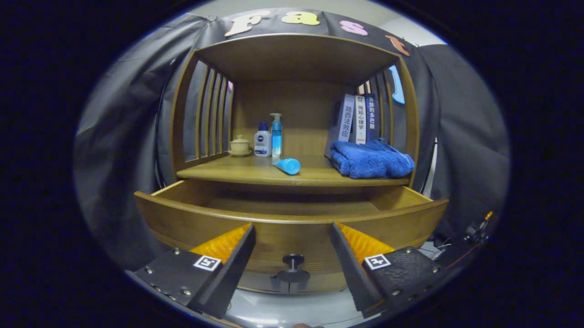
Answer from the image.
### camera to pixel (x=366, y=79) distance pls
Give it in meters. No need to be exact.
about 0.43 m

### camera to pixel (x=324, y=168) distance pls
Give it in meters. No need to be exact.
about 0.37 m

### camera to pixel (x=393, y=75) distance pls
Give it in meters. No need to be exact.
about 0.52 m

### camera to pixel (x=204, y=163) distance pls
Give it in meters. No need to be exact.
about 0.38 m

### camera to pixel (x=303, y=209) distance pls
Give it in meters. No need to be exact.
about 0.37 m

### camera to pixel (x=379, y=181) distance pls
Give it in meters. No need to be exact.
about 0.27 m

